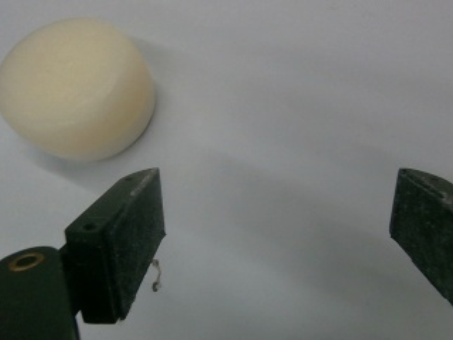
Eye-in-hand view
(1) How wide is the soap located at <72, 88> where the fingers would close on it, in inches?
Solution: 2.7 inches.
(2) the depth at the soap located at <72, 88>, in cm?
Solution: 13.0 centimetres.
